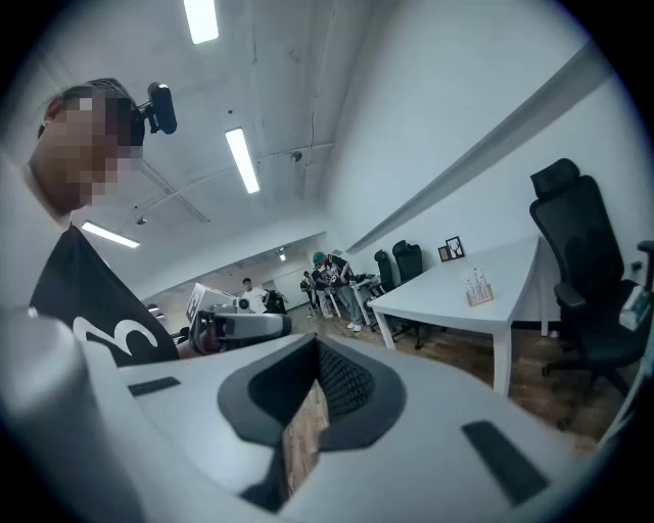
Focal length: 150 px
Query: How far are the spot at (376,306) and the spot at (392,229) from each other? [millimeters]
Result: 1339 millimeters.
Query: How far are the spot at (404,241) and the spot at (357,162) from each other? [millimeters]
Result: 1250 millimeters.
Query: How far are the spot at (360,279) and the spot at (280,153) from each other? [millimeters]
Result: 2527 millimeters.
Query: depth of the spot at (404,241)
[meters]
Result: 1.669 meters.
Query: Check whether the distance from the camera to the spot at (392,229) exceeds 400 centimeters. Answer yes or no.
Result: No.
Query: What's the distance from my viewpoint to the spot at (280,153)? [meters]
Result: 2.141 meters.
